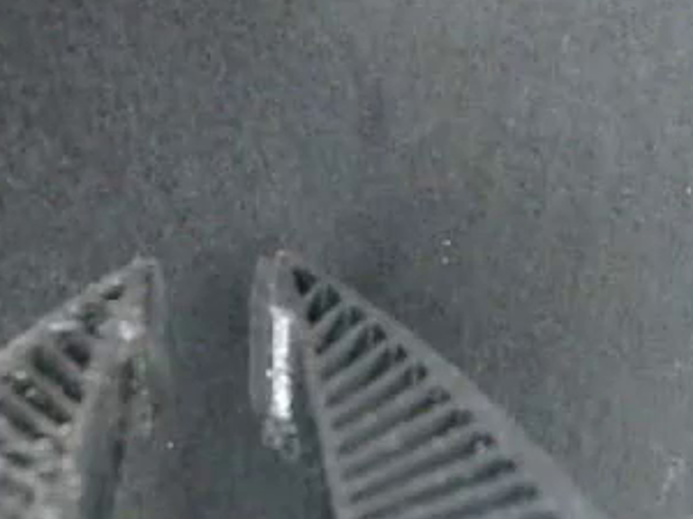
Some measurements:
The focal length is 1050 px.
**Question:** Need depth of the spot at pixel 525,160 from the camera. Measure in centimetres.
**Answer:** 20.0 cm

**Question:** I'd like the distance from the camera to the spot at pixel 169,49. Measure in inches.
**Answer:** 6.7 in

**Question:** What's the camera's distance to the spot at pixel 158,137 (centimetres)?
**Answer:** 16.8 cm

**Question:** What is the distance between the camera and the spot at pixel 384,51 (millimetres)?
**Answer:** 189 mm

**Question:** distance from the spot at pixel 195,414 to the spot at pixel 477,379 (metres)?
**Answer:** 0.052 m

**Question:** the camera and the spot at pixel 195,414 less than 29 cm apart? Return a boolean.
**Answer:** True

